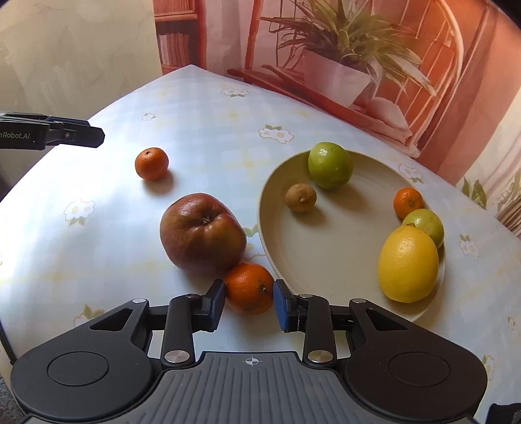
[request] How much jaw opening does the red apple seen at 203,237 require?
[reply] I'd say 2.2 inches.
[request] How far is the large yellow citrus from me, looking through this camera?
[reply] About 6.1 inches from the camera.
[request] Distance between the large yellow citrus seen at 407,262 and the green apple seen at 330,164 please
[reply] Roughly 4.6 inches in a straight line.
